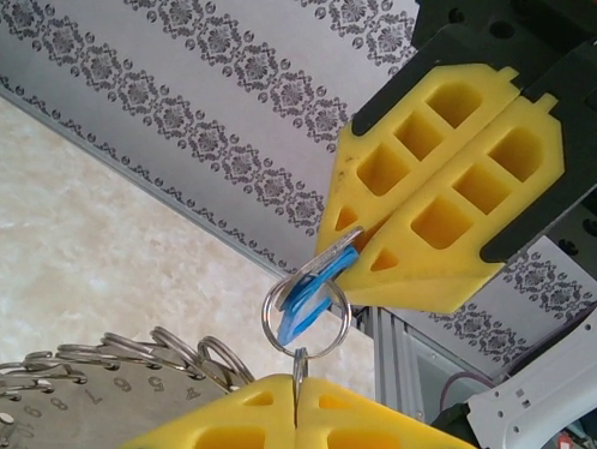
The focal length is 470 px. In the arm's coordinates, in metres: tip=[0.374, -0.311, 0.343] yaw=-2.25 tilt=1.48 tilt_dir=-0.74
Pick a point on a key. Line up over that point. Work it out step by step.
Key: pixel (307, 292)
Going straight down, the gripper lands: below the image
Error right in the image ≈ -0.006 m
Error up in the image ≈ 0.018 m
Image right, in the arm's axes = (cos(yaw), sin(yaw)) = (cos(-2.25), sin(-2.25)) = (-0.628, -0.778)
Image up, in the arm's axes = (-sin(yaw), cos(yaw)) = (0.778, -0.628)
Move = error right × image right + error up × image up = -0.006 × (-0.628, -0.778) + 0.018 × (0.778, -0.628) = (0.018, -0.007) m
Goal = tip + move = (0.374, -0.311) + (0.018, -0.007) = (0.392, -0.318) m
Distance to move = √(0.018² + (-0.007)²) = 0.019 m
Lined up before the move (within 0.02 m)? 0.019 < 0.02, so yes
